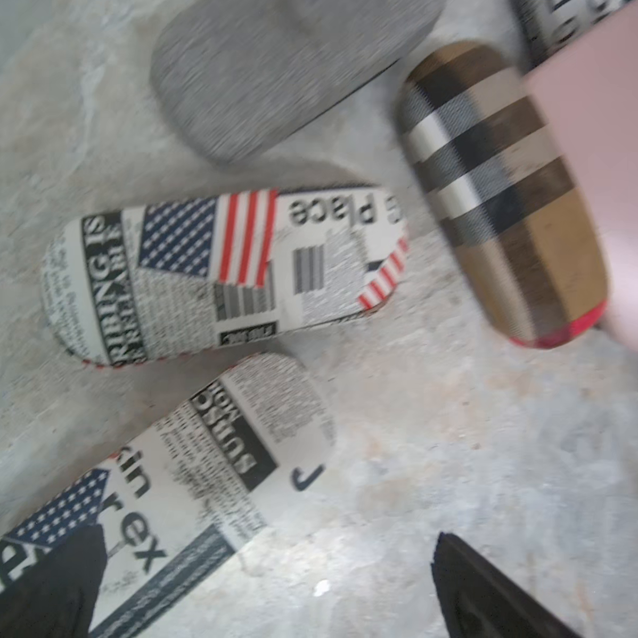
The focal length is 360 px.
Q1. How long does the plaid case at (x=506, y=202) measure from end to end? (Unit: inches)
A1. 6.0 inches.

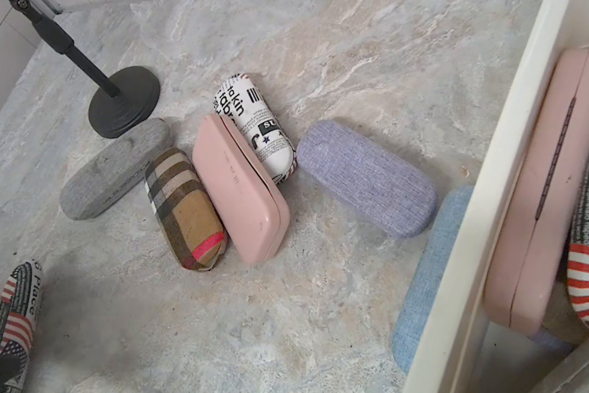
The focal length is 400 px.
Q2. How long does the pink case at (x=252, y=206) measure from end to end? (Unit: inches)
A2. 6.5 inches.

